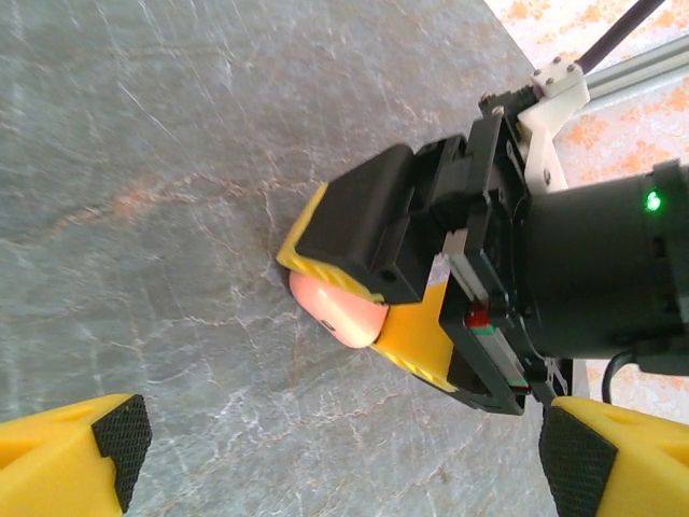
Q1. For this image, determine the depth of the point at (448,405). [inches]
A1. Depth: 11 in.

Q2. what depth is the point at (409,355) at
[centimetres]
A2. It's 19 cm away.

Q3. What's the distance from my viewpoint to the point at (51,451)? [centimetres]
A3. 7 cm from the camera.

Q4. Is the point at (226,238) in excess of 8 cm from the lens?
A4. yes

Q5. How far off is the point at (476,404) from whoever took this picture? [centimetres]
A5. The camera is 18 cm from the point at (476,404).

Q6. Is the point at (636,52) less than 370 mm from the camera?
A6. no

